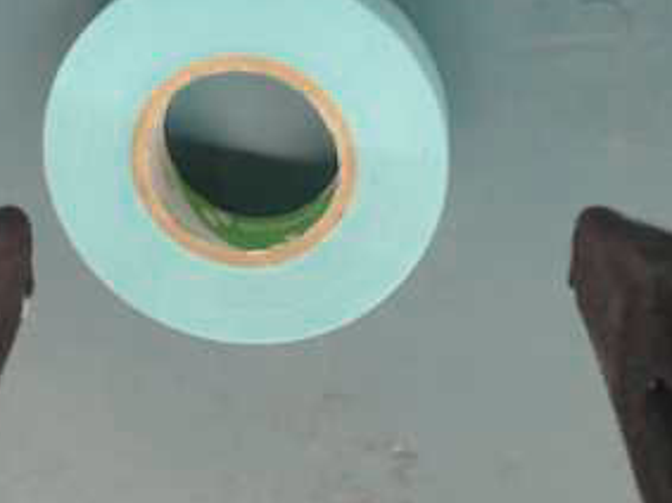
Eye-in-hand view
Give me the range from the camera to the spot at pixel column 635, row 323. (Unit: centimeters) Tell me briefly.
About 14.0cm.
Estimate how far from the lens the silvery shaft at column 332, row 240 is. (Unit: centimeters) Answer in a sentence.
I don't see a silvery shaft.
